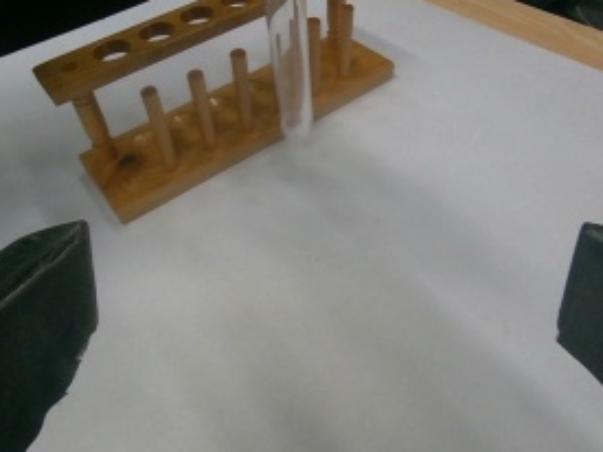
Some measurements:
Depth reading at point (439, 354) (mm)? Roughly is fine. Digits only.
239

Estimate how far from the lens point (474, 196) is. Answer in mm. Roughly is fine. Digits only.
304

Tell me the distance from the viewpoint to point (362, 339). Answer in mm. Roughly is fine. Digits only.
245

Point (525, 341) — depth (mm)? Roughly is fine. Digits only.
242

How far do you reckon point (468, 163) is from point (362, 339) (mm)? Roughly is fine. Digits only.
149

